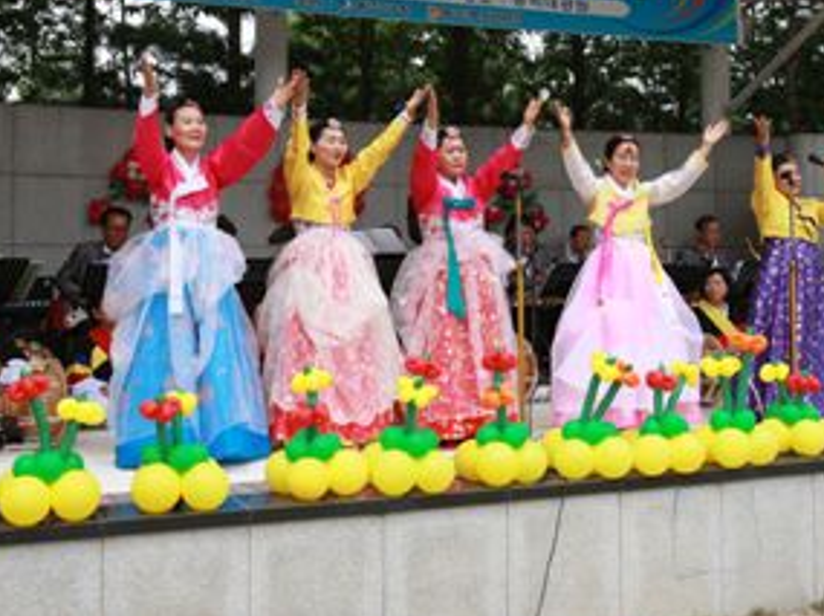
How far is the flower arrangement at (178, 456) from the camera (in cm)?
342.0
